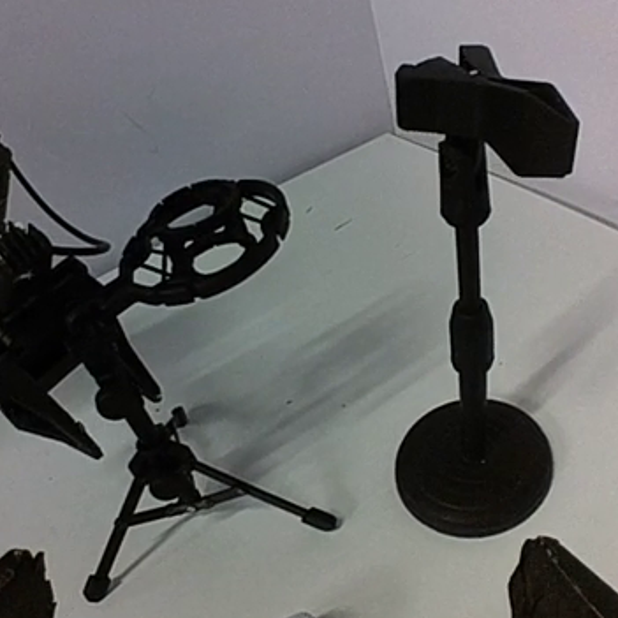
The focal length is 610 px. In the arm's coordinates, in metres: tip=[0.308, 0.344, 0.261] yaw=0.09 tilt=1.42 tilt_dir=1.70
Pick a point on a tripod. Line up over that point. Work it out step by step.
Tripod: pixel (164, 467)
Spot straight below the gripper: below the image
Offset right in the image ~ -0.119 m
Offset up in the image ~ 0.182 m
Image right, in the arm's axes = (cos(yaw), sin(yaw)) = (cos(0.09), sin(0.09)) = (0.996, 0.090)
Image up, in the arm's axes = (-sin(yaw), cos(yaw)) = (-0.090, 0.996)
Move = offset right * image right + offset up * image up = -0.119 * (0.996, 0.090) + 0.182 * (-0.090, 0.996) = (-0.135, 0.171) m
Goal = tip + move = (0.308, 0.344) + (-0.135, 0.171) = (0.173, 0.515) m
Distance to move = sqrt((-0.135)**2 + 0.171**2) = 0.218 m
Lined up before moving (within 0.02 m)? 0.218 >= 0.02, so no
